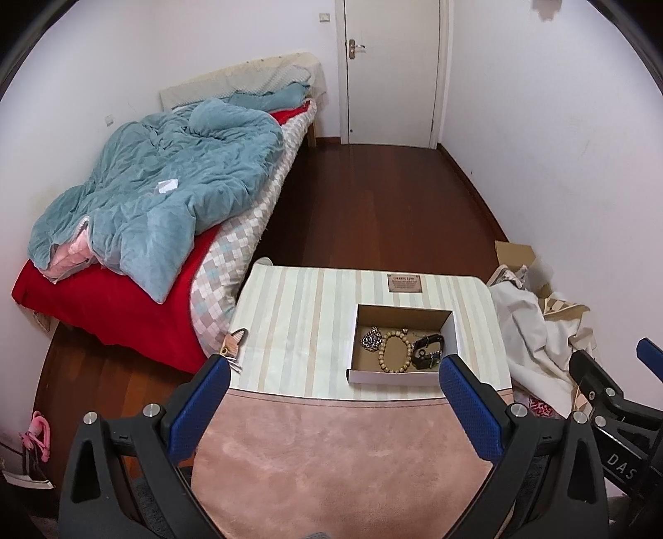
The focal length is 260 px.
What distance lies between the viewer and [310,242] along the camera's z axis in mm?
1290

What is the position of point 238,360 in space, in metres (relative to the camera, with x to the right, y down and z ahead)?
(-0.181, 0.151, 0.445)

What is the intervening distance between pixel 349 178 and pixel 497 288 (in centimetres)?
129.1

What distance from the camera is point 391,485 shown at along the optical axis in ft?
0.973

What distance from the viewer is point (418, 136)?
2.045 meters

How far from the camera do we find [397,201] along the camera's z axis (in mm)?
1521

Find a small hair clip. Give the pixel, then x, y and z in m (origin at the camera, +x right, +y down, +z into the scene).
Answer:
(235, 345), at (-0.194, 0.125, 0.465)

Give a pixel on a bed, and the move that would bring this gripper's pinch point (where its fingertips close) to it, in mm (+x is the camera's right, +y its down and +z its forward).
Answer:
(165, 199), offset (-447, -255, 414)

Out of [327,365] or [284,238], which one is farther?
[284,238]

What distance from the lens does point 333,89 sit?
5.738 ft

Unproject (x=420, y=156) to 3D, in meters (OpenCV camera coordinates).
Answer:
(0.783, -1.130, 2.005)

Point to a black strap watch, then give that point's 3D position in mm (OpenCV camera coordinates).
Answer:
(429, 352), at (179, 132, 441)

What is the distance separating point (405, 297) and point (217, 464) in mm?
492

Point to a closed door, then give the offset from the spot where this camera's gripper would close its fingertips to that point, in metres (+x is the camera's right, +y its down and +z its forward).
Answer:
[392, 70], offset (0.496, -1.822, 1.425)

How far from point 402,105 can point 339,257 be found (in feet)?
5.511

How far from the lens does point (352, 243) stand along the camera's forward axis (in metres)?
1.278

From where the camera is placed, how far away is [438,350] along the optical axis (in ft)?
1.410

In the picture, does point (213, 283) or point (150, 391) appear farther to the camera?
point (150, 391)

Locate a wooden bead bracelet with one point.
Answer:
[395,352]

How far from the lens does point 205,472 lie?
0.990ft

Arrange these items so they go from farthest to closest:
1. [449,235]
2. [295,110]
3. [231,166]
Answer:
1. [295,110]
2. [449,235]
3. [231,166]

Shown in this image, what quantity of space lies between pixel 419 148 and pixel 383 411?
243.2 cm

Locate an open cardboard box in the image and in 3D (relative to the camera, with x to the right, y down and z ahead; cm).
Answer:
(402, 376), at (10.5, 14.5, 36.1)
